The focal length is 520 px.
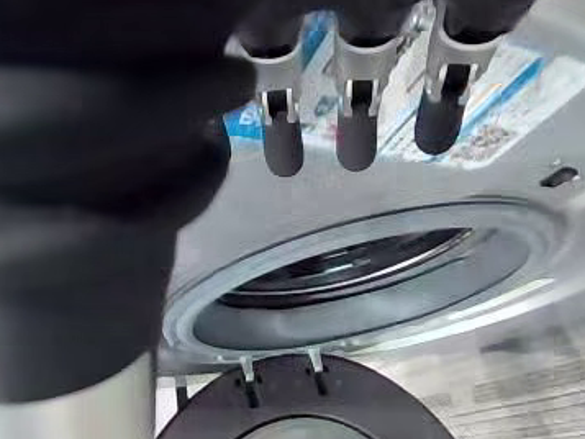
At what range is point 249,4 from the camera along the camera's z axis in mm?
63

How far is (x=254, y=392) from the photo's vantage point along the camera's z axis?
510mm

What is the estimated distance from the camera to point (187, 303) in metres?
0.390

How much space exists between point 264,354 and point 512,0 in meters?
0.477

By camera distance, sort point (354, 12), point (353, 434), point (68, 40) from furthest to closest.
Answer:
1. point (353, 434)
2. point (354, 12)
3. point (68, 40)

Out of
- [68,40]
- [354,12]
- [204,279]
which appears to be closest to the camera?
[68,40]

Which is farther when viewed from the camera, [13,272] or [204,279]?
[204,279]

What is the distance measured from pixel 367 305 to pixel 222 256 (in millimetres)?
260

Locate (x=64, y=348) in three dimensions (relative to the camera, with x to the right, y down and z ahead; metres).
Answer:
(-0.028, 0.016, 0.062)

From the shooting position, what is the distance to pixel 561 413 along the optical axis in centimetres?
70.4

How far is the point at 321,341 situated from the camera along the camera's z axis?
0.552 m

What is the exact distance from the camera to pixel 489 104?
237 mm

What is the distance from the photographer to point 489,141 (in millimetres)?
268

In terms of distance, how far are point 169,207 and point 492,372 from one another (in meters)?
0.831

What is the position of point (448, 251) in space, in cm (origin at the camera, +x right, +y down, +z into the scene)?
(14.9, 3.1, 50.5)

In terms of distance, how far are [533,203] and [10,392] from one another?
13.26 inches

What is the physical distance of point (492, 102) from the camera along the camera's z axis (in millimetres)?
236

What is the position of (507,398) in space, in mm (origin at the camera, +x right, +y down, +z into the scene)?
(316, 266, 774)

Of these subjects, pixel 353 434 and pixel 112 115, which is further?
pixel 353 434

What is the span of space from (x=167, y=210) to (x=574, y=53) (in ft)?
0.691

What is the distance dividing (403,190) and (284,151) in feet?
0.458

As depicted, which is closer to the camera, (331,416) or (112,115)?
(112,115)

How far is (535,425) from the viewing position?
0.734 m
